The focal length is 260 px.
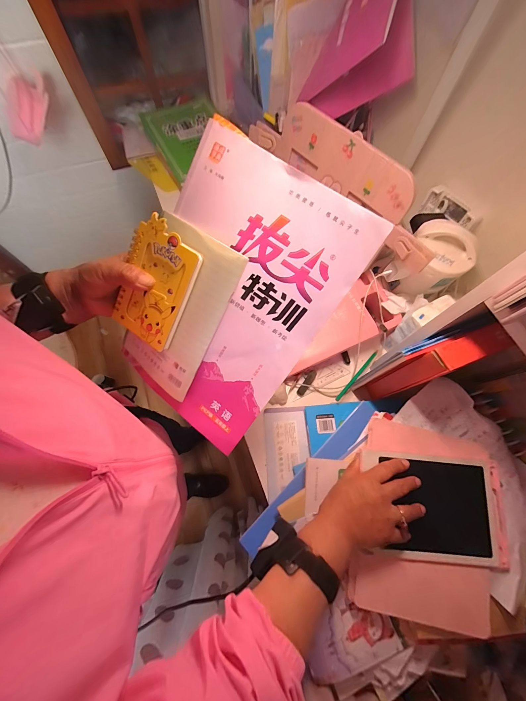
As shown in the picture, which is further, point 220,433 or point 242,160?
point 220,433

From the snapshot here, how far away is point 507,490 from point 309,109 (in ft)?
2.312

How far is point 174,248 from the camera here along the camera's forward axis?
27.8cm

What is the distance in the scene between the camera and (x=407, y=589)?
36.7cm

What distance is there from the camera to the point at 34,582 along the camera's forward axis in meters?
0.154

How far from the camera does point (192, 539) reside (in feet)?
3.670

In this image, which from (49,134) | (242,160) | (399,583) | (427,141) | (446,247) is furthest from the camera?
(49,134)

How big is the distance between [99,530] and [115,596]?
0.046 m

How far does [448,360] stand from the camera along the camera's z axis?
34.2cm

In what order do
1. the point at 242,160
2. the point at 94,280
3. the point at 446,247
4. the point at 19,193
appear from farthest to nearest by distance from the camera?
the point at 19,193 > the point at 446,247 > the point at 94,280 > the point at 242,160

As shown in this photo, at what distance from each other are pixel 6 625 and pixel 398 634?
0.490 m

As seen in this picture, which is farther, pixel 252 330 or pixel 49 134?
pixel 49 134

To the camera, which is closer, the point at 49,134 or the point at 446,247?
the point at 446,247

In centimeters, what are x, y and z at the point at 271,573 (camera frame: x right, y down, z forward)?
(1.0, 24.6, 29.2)

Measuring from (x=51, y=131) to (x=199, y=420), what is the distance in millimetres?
1084

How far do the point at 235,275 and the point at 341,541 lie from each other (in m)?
0.328

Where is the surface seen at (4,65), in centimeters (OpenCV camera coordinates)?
(-62.9, -69.4, 64.4)

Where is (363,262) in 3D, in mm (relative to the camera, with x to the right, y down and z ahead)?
(89, -78, 233)

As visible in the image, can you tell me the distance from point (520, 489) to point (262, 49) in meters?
0.974

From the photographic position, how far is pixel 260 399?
0.991 feet

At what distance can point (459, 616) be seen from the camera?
36.6 centimetres

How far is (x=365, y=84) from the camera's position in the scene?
543mm

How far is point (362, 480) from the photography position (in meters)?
0.361
